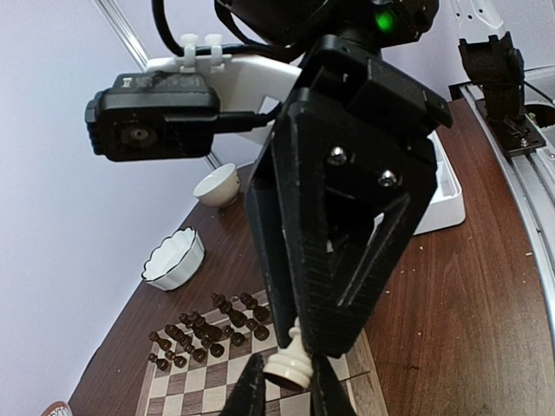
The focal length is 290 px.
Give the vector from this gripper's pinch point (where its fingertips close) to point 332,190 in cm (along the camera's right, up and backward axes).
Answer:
(1.6, 6.3, -1.3)

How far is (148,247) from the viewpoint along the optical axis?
0.671m

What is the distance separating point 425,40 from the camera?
0.498 metres

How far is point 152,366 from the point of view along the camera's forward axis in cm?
32.8

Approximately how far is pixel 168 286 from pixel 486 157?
0.557 meters

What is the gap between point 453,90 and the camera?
547mm

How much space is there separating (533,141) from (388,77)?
1.203 feet

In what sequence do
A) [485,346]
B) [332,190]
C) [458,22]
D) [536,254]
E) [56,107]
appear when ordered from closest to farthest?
1. [332,190]
2. [485,346]
3. [536,254]
4. [458,22]
5. [56,107]

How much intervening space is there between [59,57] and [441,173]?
0.867m

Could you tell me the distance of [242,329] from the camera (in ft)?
1.014

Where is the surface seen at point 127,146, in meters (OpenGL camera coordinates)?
(-0.066, 0.030, -0.108)

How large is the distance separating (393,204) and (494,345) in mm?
183

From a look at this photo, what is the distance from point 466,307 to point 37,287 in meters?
0.694

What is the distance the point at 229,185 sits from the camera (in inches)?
24.35

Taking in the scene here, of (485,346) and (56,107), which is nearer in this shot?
(485,346)

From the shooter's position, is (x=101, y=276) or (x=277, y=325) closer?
(x=277, y=325)

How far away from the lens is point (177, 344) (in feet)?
1.120

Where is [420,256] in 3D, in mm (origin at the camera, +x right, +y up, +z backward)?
(145, -43, -291)

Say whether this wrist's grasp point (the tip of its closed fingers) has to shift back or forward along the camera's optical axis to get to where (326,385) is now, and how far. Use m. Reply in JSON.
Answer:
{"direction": "back", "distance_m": 0.021}

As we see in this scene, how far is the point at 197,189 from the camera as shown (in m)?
0.662

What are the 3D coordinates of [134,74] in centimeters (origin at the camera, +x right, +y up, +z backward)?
(-6.0, 5.6, -9.6)

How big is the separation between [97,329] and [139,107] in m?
0.620

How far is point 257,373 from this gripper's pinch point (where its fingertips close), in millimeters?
18

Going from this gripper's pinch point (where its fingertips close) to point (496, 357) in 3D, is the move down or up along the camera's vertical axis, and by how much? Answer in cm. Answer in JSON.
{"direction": "down", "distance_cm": 5.9}

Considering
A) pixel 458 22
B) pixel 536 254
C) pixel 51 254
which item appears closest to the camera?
pixel 536 254

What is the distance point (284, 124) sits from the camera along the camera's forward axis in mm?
97

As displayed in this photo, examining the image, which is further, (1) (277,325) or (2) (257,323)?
(2) (257,323)
